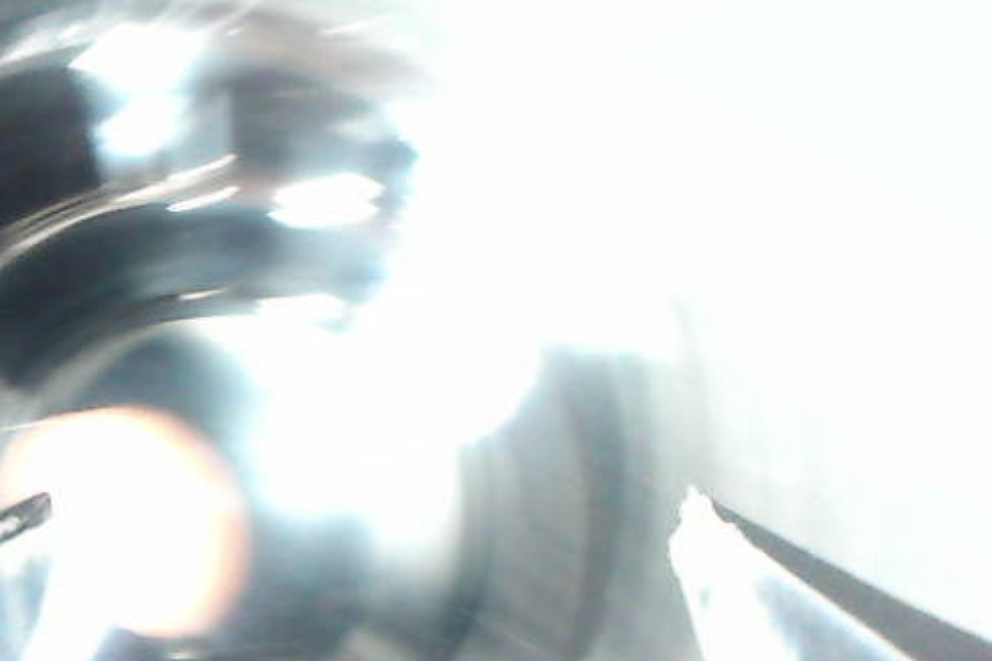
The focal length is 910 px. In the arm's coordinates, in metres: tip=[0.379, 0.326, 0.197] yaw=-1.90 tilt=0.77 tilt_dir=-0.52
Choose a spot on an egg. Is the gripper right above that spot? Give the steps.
Egg: at (125, 521)
Where the gripper would land: (274, 616)
Error right in the picture ~ -0.047 m
Error up in the picture ~ 0.026 m
Picture right, in the arm's axes = (cos(yaw), sin(yaw)) = (cos(-1.90), sin(-1.90)) = (-0.323, -0.946)
Picture up, in the arm's axes = (-sin(yaw), cos(yaw)) = (0.946, -0.323)
Move = error right * picture right + error up * picture up = -0.047 * (-0.323, -0.946) + 0.026 * (0.946, -0.323) = (0.040, 0.036) m
Goal = tip + move = (0.379, 0.326) + (0.040, 0.036) = (0.419, 0.362) m
Length of the move = sqrt(0.040**2 + 0.036**2) = 0.054 m
Lined up (within 0.02 m)? 0.054 >= 0.02, so no
